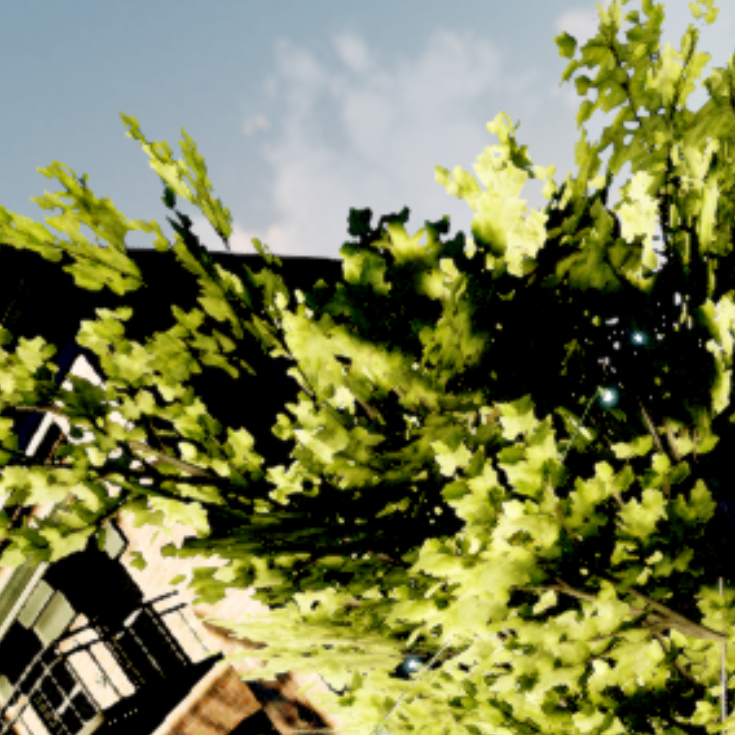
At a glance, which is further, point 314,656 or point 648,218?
point 314,656

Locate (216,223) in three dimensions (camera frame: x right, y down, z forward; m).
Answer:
(-0.71, -0.69, 4.49)

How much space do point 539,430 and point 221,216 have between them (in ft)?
8.04

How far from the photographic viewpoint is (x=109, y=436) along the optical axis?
14.2 feet

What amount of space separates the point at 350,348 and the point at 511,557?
5.66 feet

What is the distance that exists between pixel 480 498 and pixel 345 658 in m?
2.86

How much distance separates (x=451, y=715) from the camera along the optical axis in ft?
19.1

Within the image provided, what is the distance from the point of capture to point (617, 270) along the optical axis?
3.66 meters

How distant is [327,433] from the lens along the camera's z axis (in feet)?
14.8

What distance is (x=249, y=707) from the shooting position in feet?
26.3

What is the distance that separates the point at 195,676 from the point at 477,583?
19.3 feet

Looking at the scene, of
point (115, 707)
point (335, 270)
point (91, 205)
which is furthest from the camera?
point (335, 270)

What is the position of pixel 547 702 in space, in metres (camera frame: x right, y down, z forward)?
(0.97, 1.80, 4.16)

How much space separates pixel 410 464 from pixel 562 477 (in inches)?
41.4

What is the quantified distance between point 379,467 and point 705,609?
1985mm

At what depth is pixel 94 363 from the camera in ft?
27.8

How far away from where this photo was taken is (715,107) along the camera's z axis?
3.46 meters

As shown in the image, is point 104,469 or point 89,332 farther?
point 89,332

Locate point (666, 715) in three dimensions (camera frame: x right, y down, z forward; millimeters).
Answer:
(1623, 1889, 4094)

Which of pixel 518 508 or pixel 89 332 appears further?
pixel 89 332

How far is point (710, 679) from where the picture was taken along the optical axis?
4.09 m

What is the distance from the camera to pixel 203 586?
4431 millimetres

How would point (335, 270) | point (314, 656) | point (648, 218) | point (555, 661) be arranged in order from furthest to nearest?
point (335, 270) → point (314, 656) → point (648, 218) → point (555, 661)
